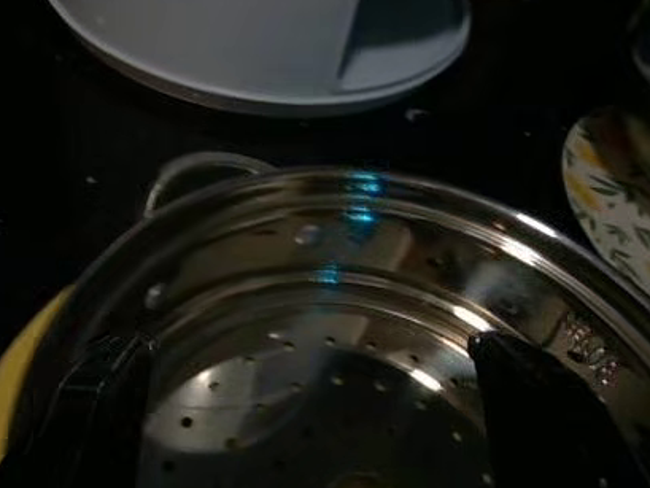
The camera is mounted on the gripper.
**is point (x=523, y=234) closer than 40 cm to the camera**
Yep

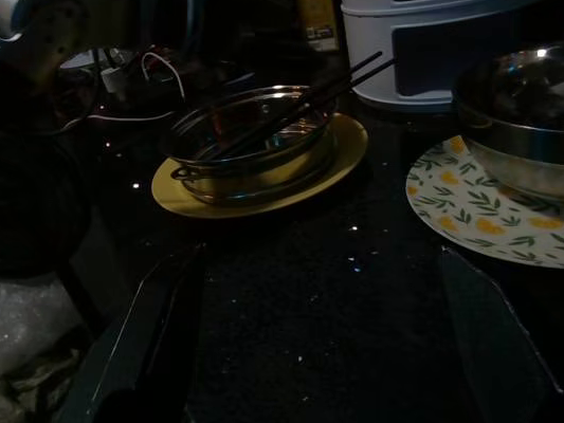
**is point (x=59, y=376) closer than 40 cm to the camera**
Nope

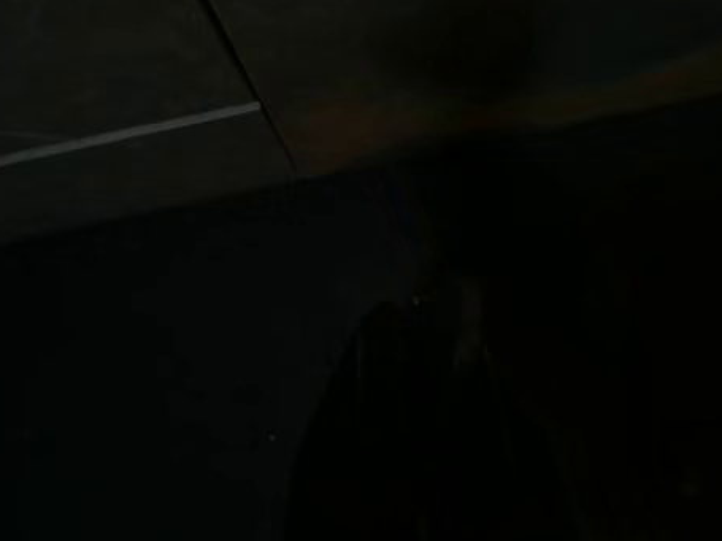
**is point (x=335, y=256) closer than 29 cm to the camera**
Nope

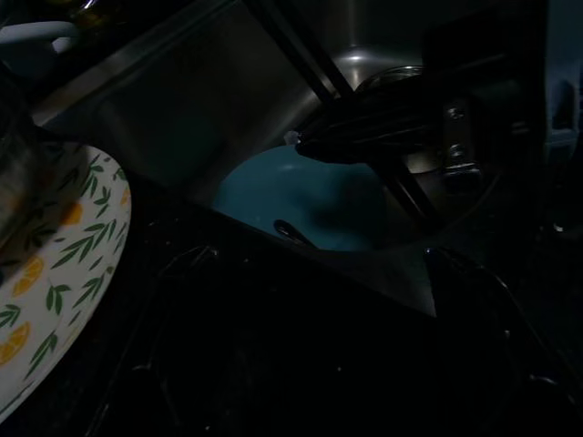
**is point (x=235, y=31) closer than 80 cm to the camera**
Yep

